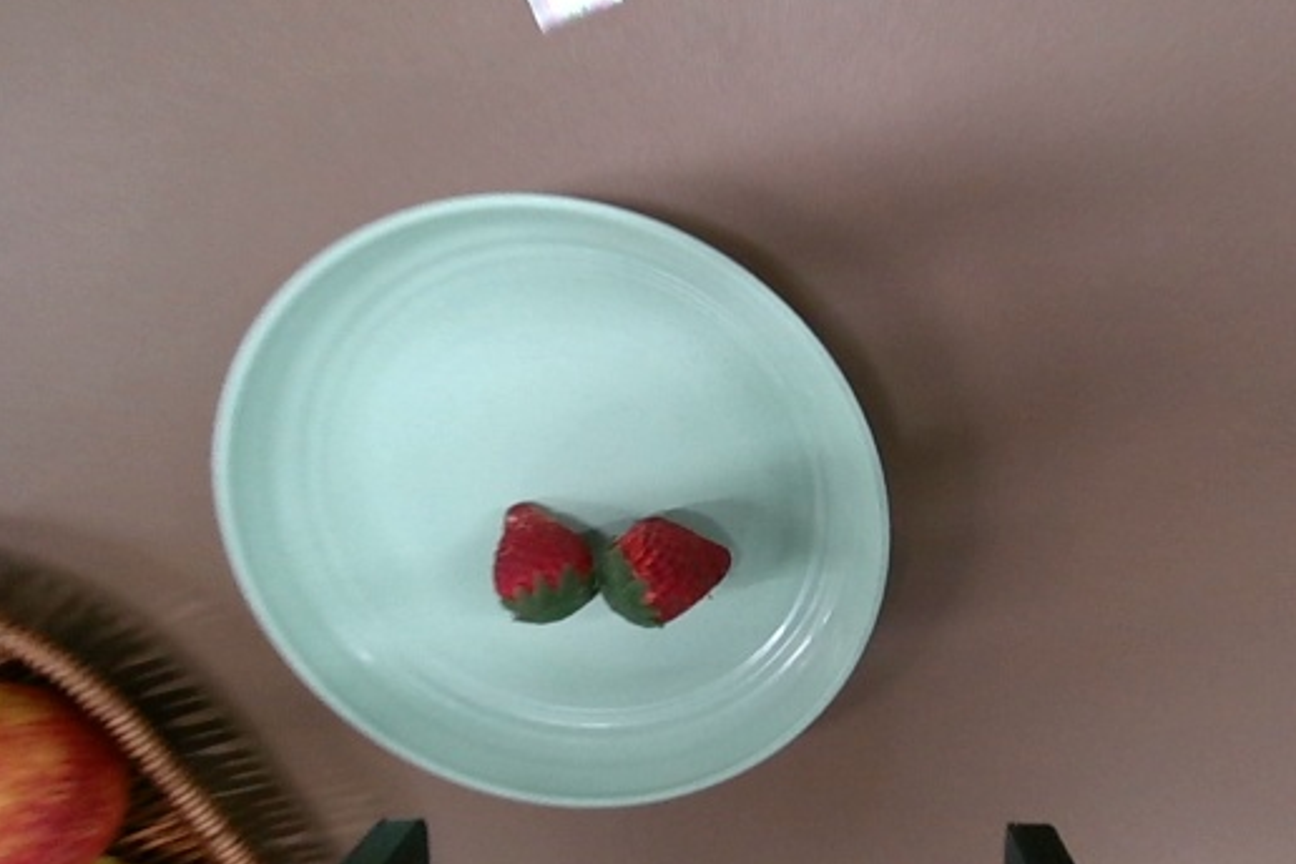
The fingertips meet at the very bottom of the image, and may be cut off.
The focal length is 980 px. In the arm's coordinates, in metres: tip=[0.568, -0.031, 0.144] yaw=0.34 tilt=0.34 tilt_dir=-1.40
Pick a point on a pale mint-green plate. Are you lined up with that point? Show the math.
Pale mint-green plate: at (375, 367)
Going straight down, the gripper lands at: (774, 481)
Error right in the picture ~ -0.119 m
Error up in the picture ~ 0.037 m
Picture right, in the arm's axes = (cos(yaw), sin(yaw)) = (cos(0.34), sin(0.34)) = (0.943, 0.333)
Picture up, in the arm's axes = (-sin(yaw), cos(yaw)) = (-0.333, 0.943)
Move = error right * picture right + error up * picture up = -0.119 * (0.943, 0.333) + 0.037 * (-0.333, 0.943) = (-0.125, -0.005) m
Target = tip + move = (0.568, -0.031) + (-0.125, -0.005) = (0.443, -0.036) m
Distance to move = sqrt((-0.125)**2 + (-0.005)**2) = 0.125 m
Lined up (within 0.02 m)? 0.125 >= 0.02, so no
